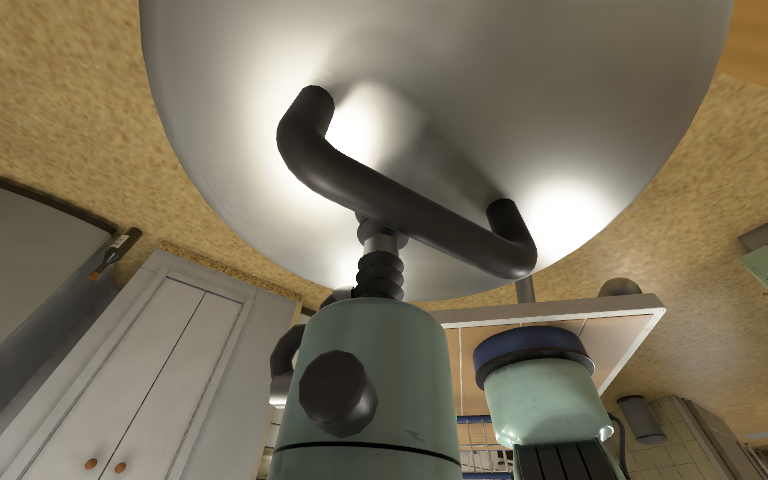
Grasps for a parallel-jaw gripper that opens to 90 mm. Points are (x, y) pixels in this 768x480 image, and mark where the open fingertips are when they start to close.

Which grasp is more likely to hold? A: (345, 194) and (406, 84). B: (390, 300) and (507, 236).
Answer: A

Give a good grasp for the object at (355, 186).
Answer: [[371, 227], [485, 95]]

